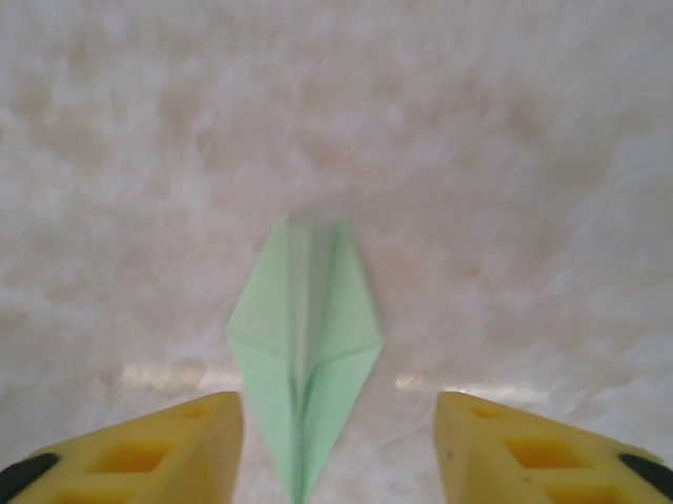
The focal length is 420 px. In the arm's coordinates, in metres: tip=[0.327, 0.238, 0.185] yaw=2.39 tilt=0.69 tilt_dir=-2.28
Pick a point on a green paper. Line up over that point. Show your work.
Green paper: pixel (305, 331)
Going straight down, the gripper lands at: (345, 377)
Offset right in the picture ≈ -0.029 m
Offset up in the picture ≈ 0.031 m
Picture right, in the arm's axes = (cos(yaw), sin(yaw)) = (cos(2.39), sin(2.39)) = (-0.731, 0.683)
Picture up, in the arm's axes = (-sin(yaw), cos(yaw)) = (-0.683, -0.731)
Move = offset right × picture right + offset up × picture up = -0.029 × (-0.731, 0.683) + 0.031 × (-0.683, -0.731) = (0.000, -0.042) m
Target = tip + move = (0.327, 0.238) + (0.000, -0.042) = (0.327, 0.196) m
Length of the move = √(0.000² + (-0.042)²) = 0.042 m
Lined up before moving (within 0.02 m)? 0.042 ≥ 0.02, so no
